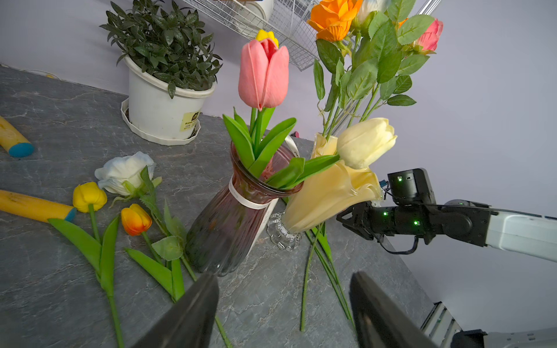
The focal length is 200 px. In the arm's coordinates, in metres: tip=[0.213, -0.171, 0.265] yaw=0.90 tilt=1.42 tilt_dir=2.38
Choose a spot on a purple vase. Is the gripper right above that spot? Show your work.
Purple vase: at (221, 236)
Spot straight below the gripper: below the picture
Offset right in the picture ~ -0.003 m
Offset up in the picture ~ 0.121 m
Picture right, in the arm's axes = (cos(yaw), sin(yaw)) = (cos(0.90), sin(0.90)) = (0.622, 0.783)
Picture up, in the arm's axes = (-sin(yaw), cos(yaw)) = (-0.783, 0.622)
Move = offset right * picture right + offset up * picture up = -0.003 * (0.622, 0.783) + 0.121 * (-0.783, 0.622) = (-0.097, 0.073) m
New position = tip + move = (0.213, -0.171) + (-0.097, 0.073) = (0.116, -0.098) m
Length of the move = sqrt((-0.097)**2 + 0.073**2) = 0.121 m
Lined up (within 0.02 m)? 0.121 >= 0.02, so no
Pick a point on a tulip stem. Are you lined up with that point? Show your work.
Tulip stem: at (91, 209)
Spot straight below the gripper: below the picture
Offset right in the picture ~ -0.175 m
Offset up in the picture ~ 0.145 m
Picture right, in the arm's axes = (cos(yaw), sin(yaw)) = (cos(0.90), sin(0.90)) = (0.622, 0.783)
Picture up, in the arm's axes = (-sin(yaw), cos(yaw)) = (-0.783, 0.622)
Move = offset right * picture right + offset up * picture up = -0.175 * (0.622, 0.783) + 0.145 * (-0.783, 0.622) = (-0.222, -0.047) m
New position = tip + move = (0.213, -0.171) + (-0.222, -0.047) = (-0.009, -0.218) m
Length of the move = sqrt((-0.222)**2 + (-0.047)**2) = 0.227 m
Lined up (within 0.02 m)? 0.227 >= 0.02, so no
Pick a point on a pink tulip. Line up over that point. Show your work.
Pink tulip: at (264, 64)
Spot straight below the gripper: below the picture
Offset right in the picture ~ -0.048 m
Offset up in the picture ~ 0.107 m
Picture right, in the arm's axes = (cos(yaw), sin(yaw)) = (cos(0.90), sin(0.90)) = (0.622, 0.783)
Picture up, in the arm's axes = (-sin(yaw), cos(yaw)) = (-0.783, 0.622)
Move = offset right * picture right + offset up * picture up = -0.048 * (0.622, 0.783) + 0.107 * (-0.783, 0.622) = (-0.114, 0.029) m
New position = tip + move = (0.213, -0.171) + (-0.114, 0.029) = (0.099, -0.142) m
Length of the move = sqrt((-0.114)**2 + 0.029**2) = 0.118 m
Lined up to begin with (within 0.02 m)? 0.118 >= 0.02, so no
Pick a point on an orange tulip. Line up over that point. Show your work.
Orange tulip: at (333, 13)
Spot straight below the gripper: below the picture
Offset right in the picture ~ 0.010 m
Offset up in the picture ~ 0.289 m
Picture right, in the arm's axes = (cos(yaw), sin(yaw)) = (cos(0.90), sin(0.90)) = (0.622, 0.783)
Picture up, in the arm's axes = (-sin(yaw), cos(yaw)) = (-0.783, 0.622)
Move = offset right * picture right + offset up * picture up = 0.010 * (0.622, 0.783) + 0.289 * (-0.783, 0.622) = (-0.220, 0.188) m
New position = tip + move = (0.213, -0.171) + (-0.220, 0.188) = (-0.007, 0.017) m
Length of the move = sqrt((-0.220)**2 + 0.188**2) = 0.289 m
Lined up to begin with (within 0.02 m)? 0.289 >= 0.02, so no
